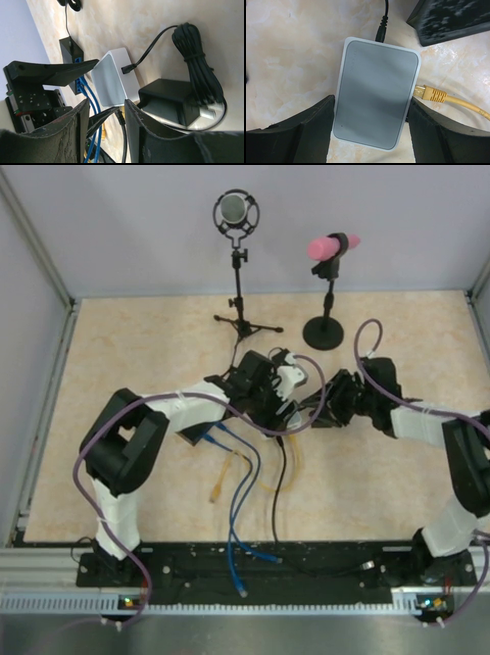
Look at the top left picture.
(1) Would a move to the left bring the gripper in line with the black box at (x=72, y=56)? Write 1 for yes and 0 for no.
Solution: 1
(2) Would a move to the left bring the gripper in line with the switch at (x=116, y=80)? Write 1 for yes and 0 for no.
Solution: 0
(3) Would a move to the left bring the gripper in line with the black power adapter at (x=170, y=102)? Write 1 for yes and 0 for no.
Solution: 0
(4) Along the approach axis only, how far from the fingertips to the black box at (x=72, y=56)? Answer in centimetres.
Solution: Looks like 15.7 cm.
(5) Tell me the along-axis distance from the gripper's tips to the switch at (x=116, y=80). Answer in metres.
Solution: 0.040 m forward.
